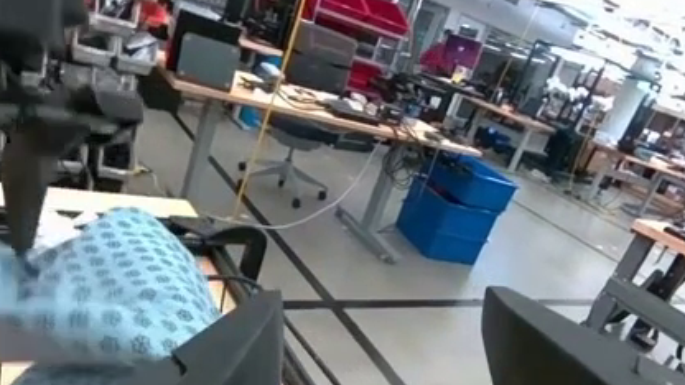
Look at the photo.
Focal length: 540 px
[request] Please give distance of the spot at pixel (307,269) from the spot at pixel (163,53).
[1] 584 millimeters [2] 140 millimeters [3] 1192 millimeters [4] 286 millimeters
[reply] 3
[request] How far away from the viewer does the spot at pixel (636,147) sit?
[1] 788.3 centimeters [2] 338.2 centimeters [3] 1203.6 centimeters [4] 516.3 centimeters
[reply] 4
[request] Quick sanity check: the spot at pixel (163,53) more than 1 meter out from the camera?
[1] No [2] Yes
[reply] 2
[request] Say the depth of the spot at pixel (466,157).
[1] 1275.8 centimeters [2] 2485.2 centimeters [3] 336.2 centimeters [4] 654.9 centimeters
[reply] 3
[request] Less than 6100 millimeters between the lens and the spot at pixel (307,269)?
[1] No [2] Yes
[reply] 2
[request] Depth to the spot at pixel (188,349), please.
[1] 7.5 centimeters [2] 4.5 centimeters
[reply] 1
